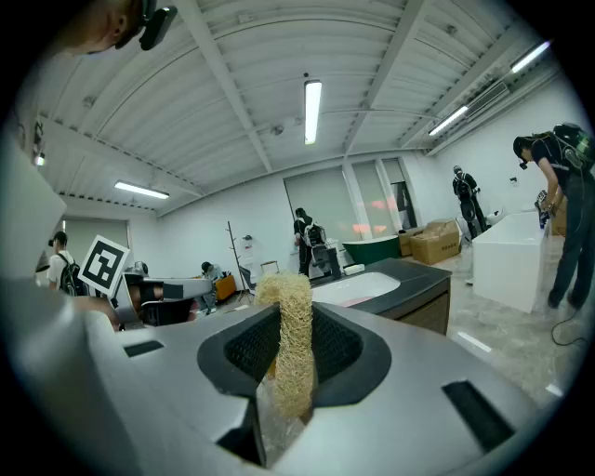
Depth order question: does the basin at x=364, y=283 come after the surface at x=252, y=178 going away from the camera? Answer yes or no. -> No.
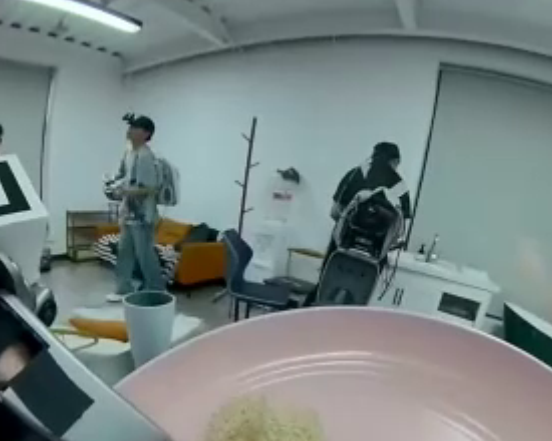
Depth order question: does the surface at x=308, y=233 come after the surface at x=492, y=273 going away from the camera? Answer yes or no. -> Yes.
